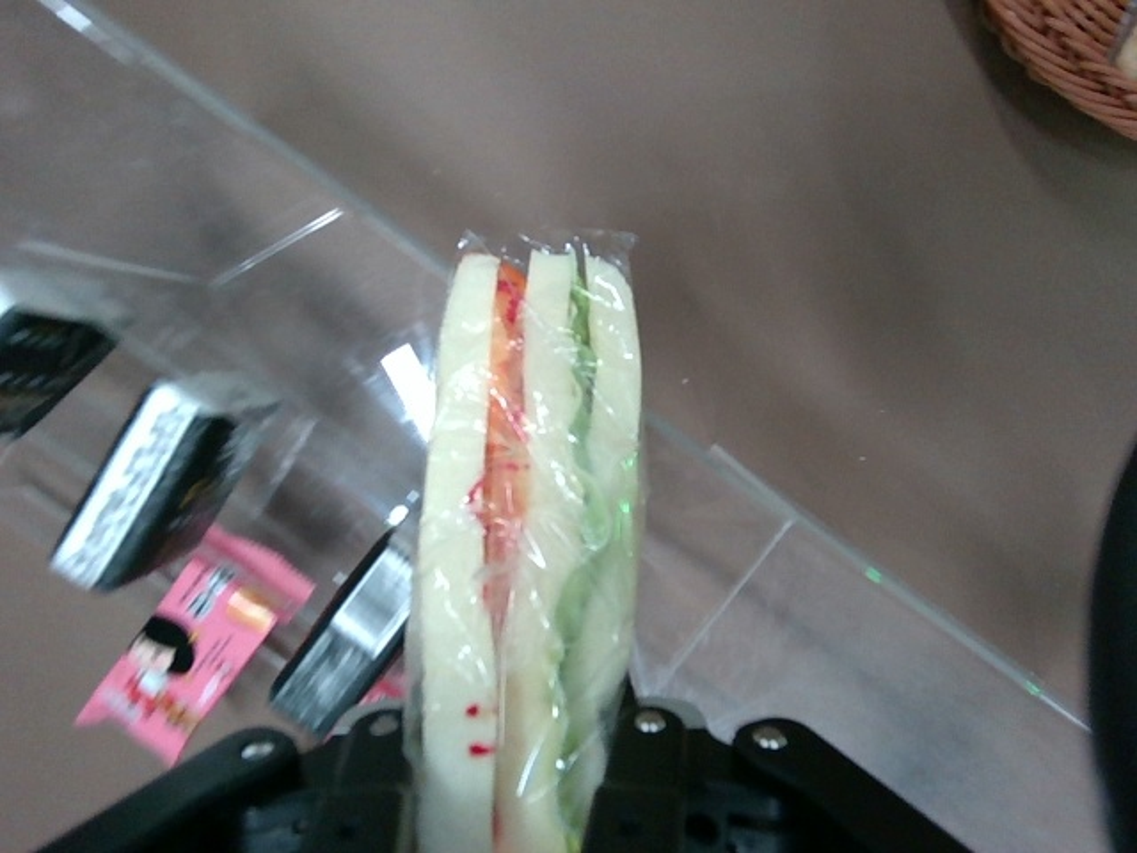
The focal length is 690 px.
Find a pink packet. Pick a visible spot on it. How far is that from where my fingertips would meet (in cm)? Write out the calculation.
Where the fingertips would meet: at (533, 662), depth ≈ 15.5 cm
Pink packet: at (235, 590), depth ≈ 31.3 cm
Ahead = object depth - fingertip depth = 31.3 - 15.5 = 15.8 cm
Right of the fingertips ≈ -14.7 cm
Down from the fingertips ≈ 2.2 cm
Total distance = √(ahead² + right² + down²) = √(15.8² + (-14.7)² + 2.2²) = 21.7 cm
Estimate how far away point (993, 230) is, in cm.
34.4
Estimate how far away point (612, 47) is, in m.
0.338
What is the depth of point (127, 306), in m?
0.222
